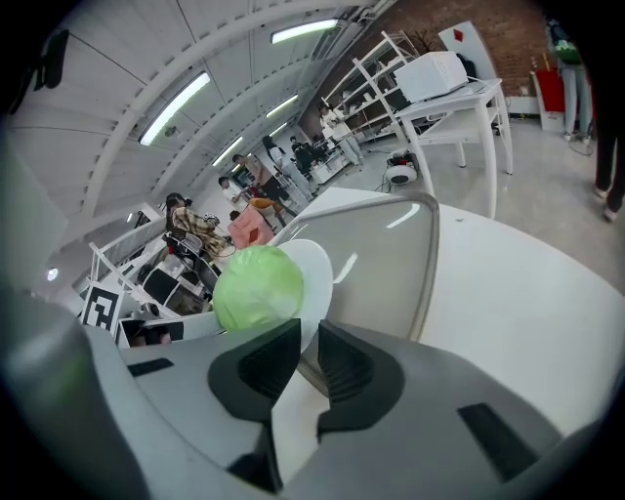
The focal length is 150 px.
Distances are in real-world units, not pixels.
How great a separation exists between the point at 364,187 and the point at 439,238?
7.235ft

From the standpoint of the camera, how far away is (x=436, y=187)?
1.16 meters

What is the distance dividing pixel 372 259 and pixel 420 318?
0.08 metres

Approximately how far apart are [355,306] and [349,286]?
26 mm

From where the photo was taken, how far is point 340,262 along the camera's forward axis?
0.20 m

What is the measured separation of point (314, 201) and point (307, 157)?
16.214ft

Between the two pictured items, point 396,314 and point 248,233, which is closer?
point 396,314

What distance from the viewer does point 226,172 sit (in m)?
4.61

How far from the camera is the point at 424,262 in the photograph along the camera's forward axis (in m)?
0.12

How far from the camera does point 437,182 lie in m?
1.20

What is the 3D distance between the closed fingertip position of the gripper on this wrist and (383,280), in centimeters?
8.5

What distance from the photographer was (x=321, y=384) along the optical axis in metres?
0.10

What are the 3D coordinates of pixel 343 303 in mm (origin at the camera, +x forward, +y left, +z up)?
(149, -32, -60)

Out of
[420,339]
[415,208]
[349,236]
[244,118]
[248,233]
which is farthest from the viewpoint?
[244,118]

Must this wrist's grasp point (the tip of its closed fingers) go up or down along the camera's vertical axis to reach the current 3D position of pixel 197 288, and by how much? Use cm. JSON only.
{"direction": "down", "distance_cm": 56.3}

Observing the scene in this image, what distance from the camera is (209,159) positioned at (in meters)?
3.68

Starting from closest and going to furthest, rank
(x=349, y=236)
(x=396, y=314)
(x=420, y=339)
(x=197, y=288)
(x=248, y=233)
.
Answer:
(x=420, y=339) < (x=396, y=314) < (x=349, y=236) < (x=197, y=288) < (x=248, y=233)

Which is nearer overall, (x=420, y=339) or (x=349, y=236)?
(x=420, y=339)

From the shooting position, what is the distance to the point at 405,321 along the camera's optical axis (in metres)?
0.10

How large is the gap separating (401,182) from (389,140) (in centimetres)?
257.0

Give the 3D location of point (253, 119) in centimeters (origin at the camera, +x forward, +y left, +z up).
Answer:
(355.3, 181.0, 388.6)

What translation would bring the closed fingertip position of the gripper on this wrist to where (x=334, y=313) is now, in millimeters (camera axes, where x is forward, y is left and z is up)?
(40, -30, -18)

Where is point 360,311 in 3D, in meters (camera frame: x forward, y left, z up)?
(0.131, -0.046, -0.062)

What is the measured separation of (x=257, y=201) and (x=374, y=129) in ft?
11.70

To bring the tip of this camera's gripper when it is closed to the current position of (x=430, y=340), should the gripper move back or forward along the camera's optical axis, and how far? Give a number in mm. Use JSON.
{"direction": "back", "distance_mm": 26}

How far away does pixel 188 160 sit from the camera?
2767mm

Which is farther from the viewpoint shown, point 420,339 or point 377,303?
point 377,303
